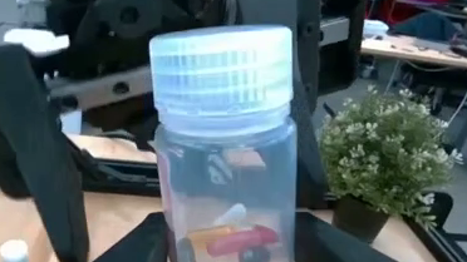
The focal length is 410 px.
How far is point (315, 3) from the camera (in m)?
0.14
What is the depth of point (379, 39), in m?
2.65
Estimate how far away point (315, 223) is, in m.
0.10
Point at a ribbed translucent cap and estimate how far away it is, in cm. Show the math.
Position in the image: (221, 68)
Edge pixels: (152, 76), (291, 67)
Size in the image = √((291 − 152)² + (76 − 67)²) = 139 px
Physical size ≈ 2.8 cm
Depth = focal length × physical size ÷ size in the image = 410 × 2.8 ÷ 139 = 8.3 cm
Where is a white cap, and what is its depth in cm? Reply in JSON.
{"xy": [13, 250], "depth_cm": 41.4}
